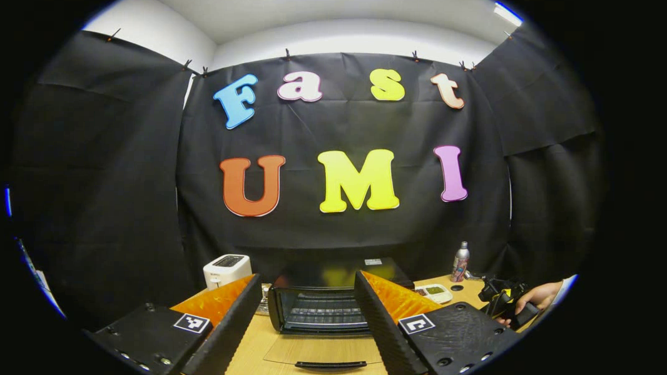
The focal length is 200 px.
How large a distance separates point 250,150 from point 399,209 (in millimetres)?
749

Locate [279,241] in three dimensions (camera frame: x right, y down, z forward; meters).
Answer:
(-0.233, 0.270, 0.821)

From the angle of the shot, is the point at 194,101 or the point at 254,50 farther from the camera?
the point at 254,50

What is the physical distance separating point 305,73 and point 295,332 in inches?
49.08

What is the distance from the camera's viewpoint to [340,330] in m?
0.38

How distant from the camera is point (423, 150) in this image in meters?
0.89

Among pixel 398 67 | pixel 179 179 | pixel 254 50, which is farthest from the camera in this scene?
pixel 254 50

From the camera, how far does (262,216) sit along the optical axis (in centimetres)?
82.9

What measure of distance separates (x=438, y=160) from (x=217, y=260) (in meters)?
1.08

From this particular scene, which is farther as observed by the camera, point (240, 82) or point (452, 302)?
point (240, 82)

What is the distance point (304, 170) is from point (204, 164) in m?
0.51

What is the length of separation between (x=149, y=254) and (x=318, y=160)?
944 mm

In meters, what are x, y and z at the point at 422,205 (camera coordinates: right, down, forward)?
(0.411, 0.094, 0.850)

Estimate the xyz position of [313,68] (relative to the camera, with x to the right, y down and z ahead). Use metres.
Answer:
(-0.088, -0.744, 0.912)

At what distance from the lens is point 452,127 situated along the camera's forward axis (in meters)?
0.89

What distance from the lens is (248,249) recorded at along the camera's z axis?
2.651ft

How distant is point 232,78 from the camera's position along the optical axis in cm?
88.6

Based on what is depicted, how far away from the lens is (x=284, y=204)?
843 millimetres

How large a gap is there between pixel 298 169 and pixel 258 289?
772 millimetres

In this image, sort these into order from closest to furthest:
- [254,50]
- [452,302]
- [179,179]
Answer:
[452,302] → [179,179] → [254,50]

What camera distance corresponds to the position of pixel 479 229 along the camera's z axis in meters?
0.85

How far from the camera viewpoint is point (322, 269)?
0.52m

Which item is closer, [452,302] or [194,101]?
[452,302]
